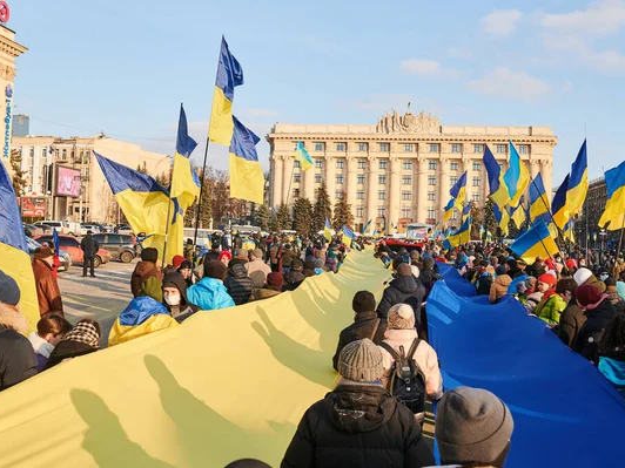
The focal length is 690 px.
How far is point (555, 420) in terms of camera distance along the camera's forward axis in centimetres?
596

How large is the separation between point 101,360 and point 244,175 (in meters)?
7.84

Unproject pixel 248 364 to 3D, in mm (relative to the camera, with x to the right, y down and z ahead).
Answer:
(-605, 1233, 6542)

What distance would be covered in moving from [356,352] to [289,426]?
7.26 feet

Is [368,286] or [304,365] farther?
[368,286]

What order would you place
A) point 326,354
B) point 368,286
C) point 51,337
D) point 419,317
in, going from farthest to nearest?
1. point 368,286
2. point 419,317
3. point 326,354
4. point 51,337

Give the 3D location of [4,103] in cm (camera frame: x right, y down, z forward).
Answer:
(-2552, -1079, 5748)

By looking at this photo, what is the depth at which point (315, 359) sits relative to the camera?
7.69 m

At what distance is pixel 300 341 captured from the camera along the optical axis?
336 inches

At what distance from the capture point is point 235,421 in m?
5.01

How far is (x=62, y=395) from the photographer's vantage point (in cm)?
415

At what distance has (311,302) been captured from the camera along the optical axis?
1132 cm

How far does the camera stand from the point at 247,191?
1211 centimetres

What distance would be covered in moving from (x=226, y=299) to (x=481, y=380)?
307 cm

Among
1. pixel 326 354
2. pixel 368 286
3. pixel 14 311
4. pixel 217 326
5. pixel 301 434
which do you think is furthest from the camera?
pixel 368 286

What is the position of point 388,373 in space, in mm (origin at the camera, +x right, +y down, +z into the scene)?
(591, 1090, 5385)

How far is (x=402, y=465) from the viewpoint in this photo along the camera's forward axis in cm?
298

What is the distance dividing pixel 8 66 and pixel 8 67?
99mm

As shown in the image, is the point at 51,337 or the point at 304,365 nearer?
the point at 51,337

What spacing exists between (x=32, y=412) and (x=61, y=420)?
0.18 meters

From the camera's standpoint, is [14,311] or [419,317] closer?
[14,311]

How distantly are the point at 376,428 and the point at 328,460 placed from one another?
247mm

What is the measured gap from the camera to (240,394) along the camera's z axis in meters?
5.64
